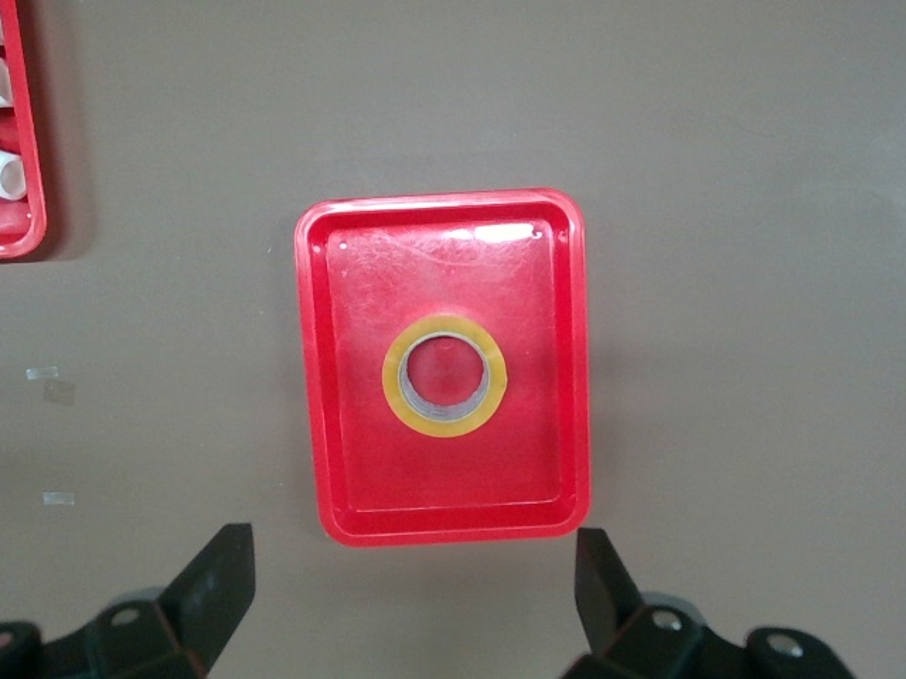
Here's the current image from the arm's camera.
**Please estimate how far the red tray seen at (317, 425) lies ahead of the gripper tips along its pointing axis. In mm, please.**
Approx. 352 mm.

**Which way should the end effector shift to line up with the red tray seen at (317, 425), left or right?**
Left for the red tray seen at (317, 425).

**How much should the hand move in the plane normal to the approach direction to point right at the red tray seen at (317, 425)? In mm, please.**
It's 117 mm to the left and 60 mm down.

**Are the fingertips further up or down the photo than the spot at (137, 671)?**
In the photo, the fingertips appear further up.

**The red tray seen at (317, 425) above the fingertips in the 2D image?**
Yes.

